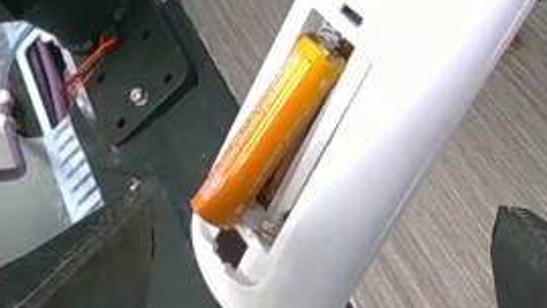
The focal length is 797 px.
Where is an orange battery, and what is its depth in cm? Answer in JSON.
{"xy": [271, 122], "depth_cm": 15.3}
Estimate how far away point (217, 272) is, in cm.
16.7
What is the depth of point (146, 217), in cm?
14.7
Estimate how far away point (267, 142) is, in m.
0.15
